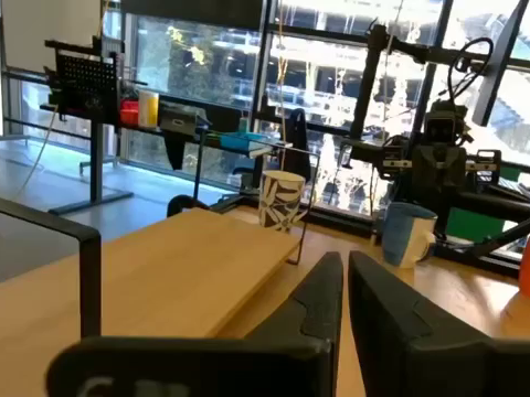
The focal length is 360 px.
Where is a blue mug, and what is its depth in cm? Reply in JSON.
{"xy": [410, 220], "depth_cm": 60.8}
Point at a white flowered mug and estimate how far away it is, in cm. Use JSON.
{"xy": [282, 183], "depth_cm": 66.2}
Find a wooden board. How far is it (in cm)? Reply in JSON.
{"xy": [187, 268], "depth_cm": 41.9}
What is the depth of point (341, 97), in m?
3.447
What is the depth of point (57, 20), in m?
3.283
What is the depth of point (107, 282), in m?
0.358
